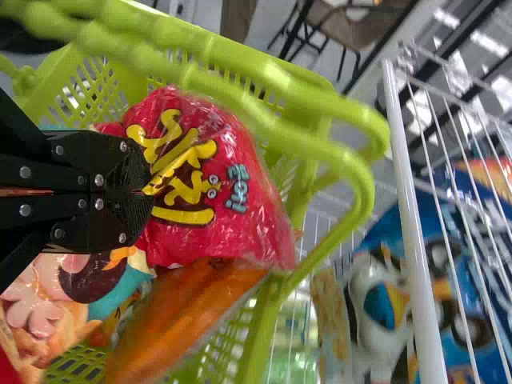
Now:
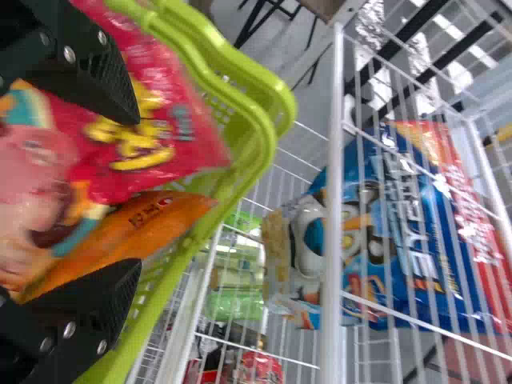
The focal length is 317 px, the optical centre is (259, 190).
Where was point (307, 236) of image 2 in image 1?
[369, 305]
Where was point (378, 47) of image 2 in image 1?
[411, 70]
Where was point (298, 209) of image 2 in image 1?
[353, 269]
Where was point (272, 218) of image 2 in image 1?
[323, 279]
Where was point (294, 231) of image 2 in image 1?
[352, 297]
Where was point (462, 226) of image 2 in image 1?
out of view
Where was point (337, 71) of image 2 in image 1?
[394, 118]
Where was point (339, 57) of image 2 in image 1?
[394, 99]
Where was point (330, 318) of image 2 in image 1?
out of view
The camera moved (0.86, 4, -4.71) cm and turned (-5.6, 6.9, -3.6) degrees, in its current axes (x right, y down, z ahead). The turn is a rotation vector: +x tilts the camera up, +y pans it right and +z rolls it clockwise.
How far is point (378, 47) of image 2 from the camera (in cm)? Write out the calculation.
In image 1: (411, 70)
Lens distortion: small
Without the rotation = (411, 70) rotated by (5.6, -6.9, 3.6) degrees = (379, 49)
Disparity in y = 49 - 47 = 2 px, too small to triangulate
Estimated depth ≈ 295.2 cm
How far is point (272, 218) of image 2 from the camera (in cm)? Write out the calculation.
In image 1: (323, 279)
Lens distortion: small
Without the rotation = (323, 279) rotated by (5.6, -6.9, 3.6) degrees = (279, 248)
Disparity in y = 248 - 218 = 30 px
Pixels from centre = 248 - 190 = 58 px
Depth = (focal length × move down - pixels from centre × move ahead) / disparity = (317 × 4 - 58 × (-4.71)) / 30 = (1268 - (-273.18)) / 30 = 1541.18 / 30 = 51.4 cm
